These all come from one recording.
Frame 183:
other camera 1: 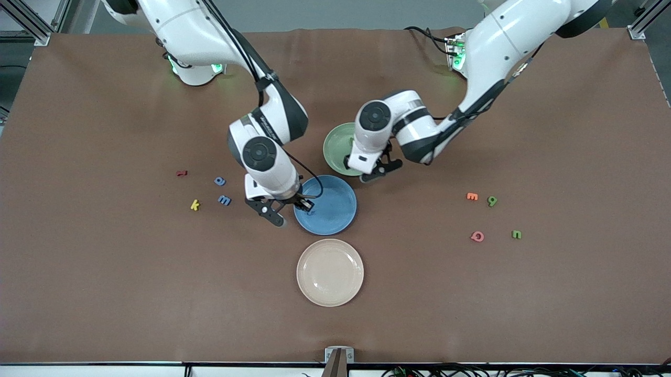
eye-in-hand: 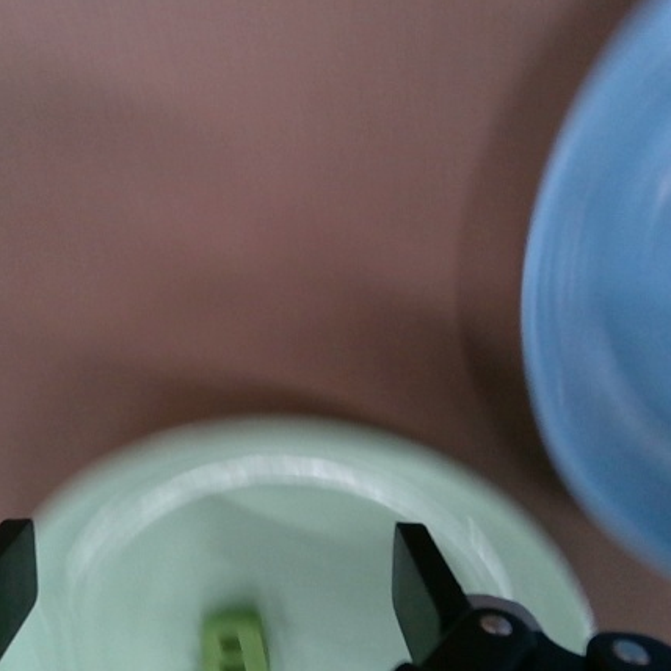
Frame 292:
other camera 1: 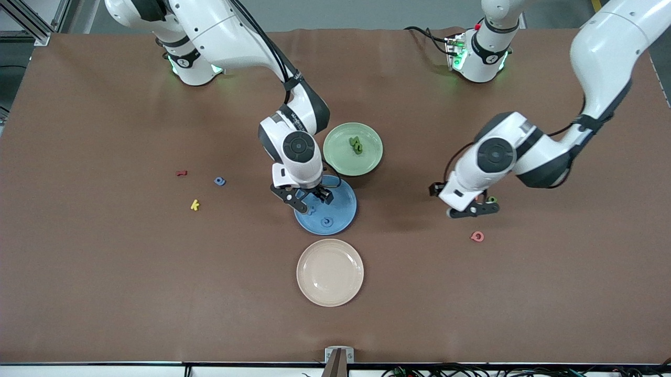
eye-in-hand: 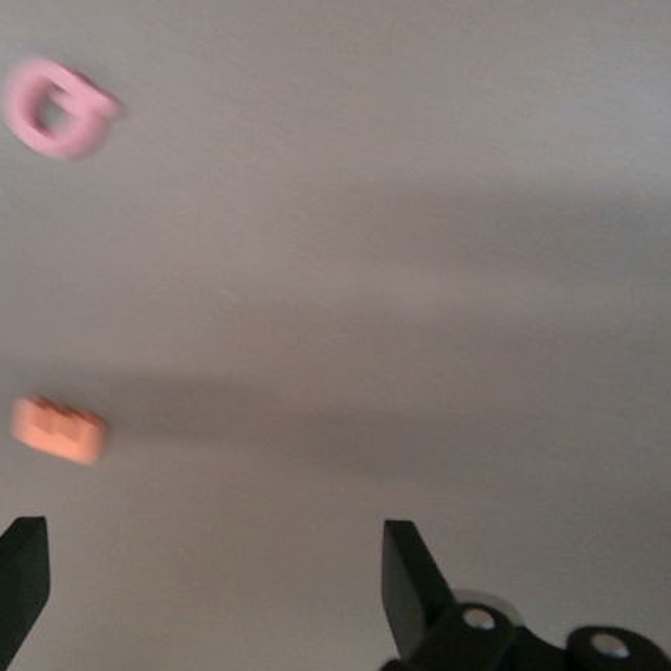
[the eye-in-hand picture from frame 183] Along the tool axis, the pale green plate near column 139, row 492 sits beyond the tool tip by 28 mm.
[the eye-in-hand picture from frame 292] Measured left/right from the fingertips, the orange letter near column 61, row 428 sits 72 mm to the left.
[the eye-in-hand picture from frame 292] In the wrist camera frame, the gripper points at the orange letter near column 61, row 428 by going up.
